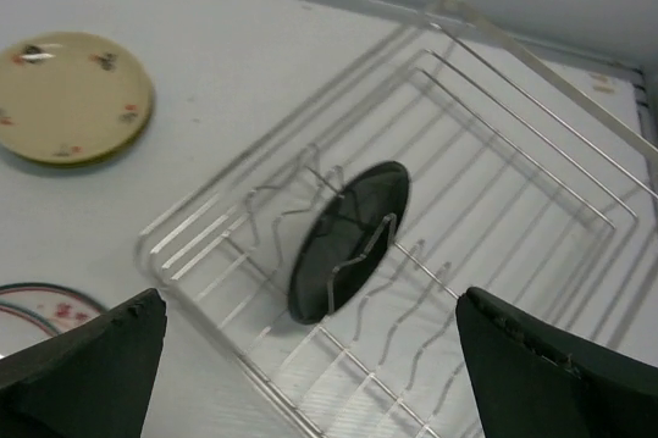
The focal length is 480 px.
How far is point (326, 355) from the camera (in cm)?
41.4
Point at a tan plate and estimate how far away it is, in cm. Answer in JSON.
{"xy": [67, 98], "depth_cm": 45.4}
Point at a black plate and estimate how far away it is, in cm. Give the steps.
Position in the image: (349, 238)
Edges: (293, 320), (401, 164)
Size in the image = sqrt((401 - 293)^2 + (320 - 164)^2) = 190 px
Real size: about 14.0 cm
Distance from the camera = focal length * real size / size in the image = 480 * 14.0 / 190 = 35.4 cm
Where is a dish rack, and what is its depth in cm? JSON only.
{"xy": [506, 171], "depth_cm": 52.3}
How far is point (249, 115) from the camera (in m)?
0.501
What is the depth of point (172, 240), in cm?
43.3
